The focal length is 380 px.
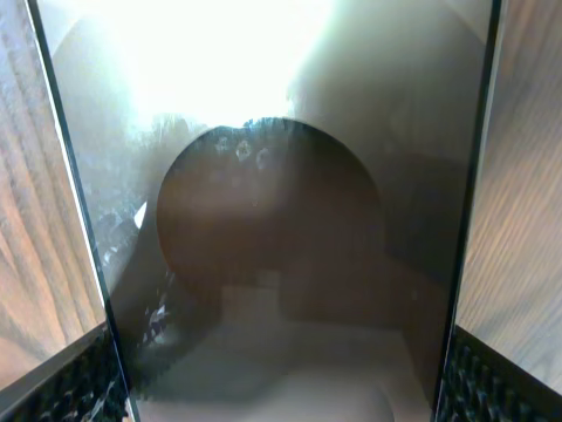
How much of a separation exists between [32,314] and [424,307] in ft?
0.706

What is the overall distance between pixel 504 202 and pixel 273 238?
8.40 inches

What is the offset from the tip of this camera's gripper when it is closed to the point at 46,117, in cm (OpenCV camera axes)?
(-9.4, -7.1, 5.6)

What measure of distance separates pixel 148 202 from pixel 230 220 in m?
0.017

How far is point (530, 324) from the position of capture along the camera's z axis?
346 mm

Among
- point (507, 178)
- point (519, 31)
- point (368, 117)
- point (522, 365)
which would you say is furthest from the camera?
point (522, 365)

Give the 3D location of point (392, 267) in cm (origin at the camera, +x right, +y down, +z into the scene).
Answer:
(2.3, 1.2, 7.9)

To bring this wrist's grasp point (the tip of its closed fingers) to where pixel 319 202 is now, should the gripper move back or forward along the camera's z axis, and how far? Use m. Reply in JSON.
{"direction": "back", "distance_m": 0.020}

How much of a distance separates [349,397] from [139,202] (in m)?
0.066

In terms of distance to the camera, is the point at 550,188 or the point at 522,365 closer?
the point at 550,188

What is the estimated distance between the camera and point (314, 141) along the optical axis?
72 mm

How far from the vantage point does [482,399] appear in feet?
0.237

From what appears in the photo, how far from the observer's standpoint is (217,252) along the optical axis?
8.0 cm

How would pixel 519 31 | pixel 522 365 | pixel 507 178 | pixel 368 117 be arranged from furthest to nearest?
pixel 522 365
pixel 507 178
pixel 519 31
pixel 368 117

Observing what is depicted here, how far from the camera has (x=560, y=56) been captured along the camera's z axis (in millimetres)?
182

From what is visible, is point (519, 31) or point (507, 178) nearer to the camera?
point (519, 31)

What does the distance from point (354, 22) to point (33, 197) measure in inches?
6.45

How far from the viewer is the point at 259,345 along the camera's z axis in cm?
8.7

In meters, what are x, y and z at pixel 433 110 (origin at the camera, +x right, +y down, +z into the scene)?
(0.028, -0.018, 0.069)

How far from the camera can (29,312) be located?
209 millimetres

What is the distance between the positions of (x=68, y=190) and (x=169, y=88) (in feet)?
0.416

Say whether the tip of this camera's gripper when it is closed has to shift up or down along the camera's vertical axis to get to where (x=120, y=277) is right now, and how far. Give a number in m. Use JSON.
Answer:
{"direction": "up", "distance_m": 0.019}

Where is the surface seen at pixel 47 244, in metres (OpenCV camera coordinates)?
(-0.113, 0.016, 0.186)

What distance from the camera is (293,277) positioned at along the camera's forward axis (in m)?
0.081

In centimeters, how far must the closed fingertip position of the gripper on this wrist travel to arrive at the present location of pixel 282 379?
0.8

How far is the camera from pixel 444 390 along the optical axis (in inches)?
3.42
